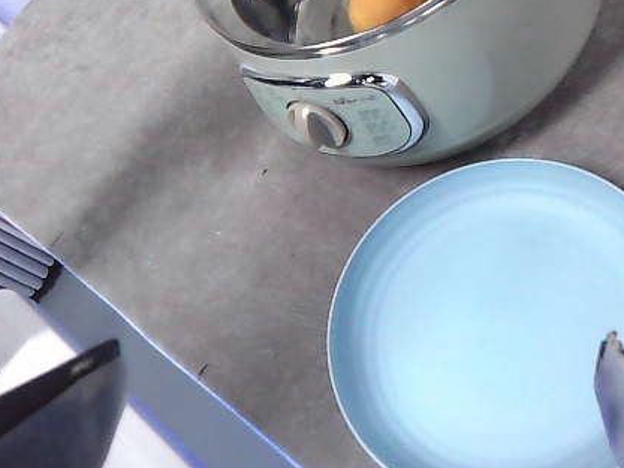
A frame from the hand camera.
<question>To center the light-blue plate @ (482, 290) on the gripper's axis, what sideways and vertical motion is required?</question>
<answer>right by 7.2 cm and down by 10.9 cm</answer>
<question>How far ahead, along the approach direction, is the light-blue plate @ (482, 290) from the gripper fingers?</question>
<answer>24.7 cm</answer>
